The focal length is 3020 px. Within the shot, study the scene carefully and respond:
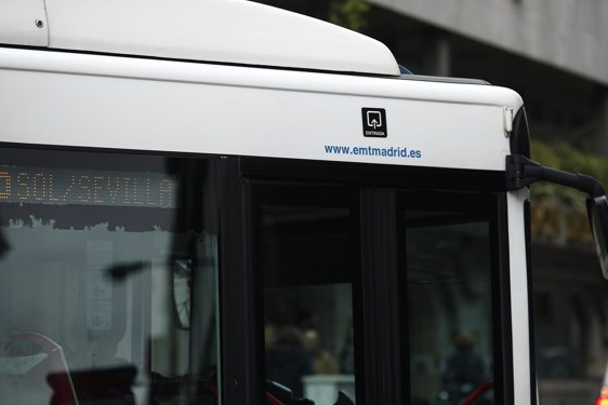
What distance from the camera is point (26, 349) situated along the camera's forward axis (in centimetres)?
1134

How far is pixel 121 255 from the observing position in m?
11.8

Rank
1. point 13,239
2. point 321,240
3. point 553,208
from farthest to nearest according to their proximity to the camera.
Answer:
1. point 553,208
2. point 321,240
3. point 13,239

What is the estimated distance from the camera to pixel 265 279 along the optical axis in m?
14.5

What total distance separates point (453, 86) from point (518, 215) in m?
0.67

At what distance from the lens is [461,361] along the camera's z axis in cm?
2499

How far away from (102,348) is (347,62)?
7.88 ft

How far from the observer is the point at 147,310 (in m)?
11.9

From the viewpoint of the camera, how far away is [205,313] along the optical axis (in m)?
12.3

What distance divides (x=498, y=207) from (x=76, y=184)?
2707mm

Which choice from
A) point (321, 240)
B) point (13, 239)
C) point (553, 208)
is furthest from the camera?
point (553, 208)

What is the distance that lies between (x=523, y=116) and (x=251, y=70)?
173cm

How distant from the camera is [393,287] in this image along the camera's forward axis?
514 inches

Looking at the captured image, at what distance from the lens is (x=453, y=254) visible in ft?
46.2

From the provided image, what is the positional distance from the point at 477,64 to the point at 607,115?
21.2 ft

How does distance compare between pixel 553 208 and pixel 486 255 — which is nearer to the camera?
pixel 486 255

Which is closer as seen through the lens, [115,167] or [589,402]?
[115,167]

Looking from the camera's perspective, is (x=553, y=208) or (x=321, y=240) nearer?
(x=321, y=240)

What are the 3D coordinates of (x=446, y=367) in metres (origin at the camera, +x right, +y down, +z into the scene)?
(1.10, 1.28, 23.38)

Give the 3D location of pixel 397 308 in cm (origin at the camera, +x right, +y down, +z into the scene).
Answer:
(40, 46, 1302)

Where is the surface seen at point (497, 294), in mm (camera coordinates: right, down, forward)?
(877, 417, 13688)

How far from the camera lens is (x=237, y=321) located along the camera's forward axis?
12.3 meters

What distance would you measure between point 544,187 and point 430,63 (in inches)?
142
